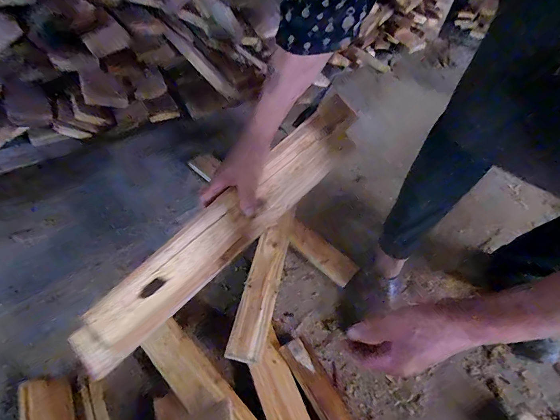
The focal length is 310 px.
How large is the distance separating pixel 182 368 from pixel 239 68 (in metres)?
0.60

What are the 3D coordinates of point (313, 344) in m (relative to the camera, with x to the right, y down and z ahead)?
(0.061, 0.245, 0.565)

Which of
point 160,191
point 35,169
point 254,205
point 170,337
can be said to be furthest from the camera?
point 160,191

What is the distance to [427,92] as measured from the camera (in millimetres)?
1266

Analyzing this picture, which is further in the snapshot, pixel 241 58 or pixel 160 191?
pixel 160 191

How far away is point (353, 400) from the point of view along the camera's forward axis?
0.52 metres

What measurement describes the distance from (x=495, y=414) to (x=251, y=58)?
0.81 m

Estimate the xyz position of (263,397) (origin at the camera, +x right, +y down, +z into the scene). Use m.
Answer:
(-0.025, 0.285, 0.470)

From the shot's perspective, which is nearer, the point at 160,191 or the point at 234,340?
the point at 234,340

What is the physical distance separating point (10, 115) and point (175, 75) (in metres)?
0.29

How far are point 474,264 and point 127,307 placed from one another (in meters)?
0.72

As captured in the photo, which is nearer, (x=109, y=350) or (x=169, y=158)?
(x=109, y=350)

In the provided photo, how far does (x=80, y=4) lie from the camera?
483mm

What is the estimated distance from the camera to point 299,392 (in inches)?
19.72

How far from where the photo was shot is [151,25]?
0.54 metres

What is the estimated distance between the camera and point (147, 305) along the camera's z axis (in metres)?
0.37

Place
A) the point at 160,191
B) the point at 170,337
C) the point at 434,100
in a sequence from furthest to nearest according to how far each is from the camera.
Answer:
the point at 434,100, the point at 160,191, the point at 170,337

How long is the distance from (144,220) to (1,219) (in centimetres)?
26.7

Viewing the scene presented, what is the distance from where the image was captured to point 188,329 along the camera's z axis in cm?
56.0

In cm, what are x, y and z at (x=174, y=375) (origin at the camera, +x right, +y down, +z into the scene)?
(-16.2, 25.6, 47.8)

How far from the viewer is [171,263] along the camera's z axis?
0.39 m

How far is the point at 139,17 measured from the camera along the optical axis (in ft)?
1.73

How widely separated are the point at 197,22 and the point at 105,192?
40.9 cm
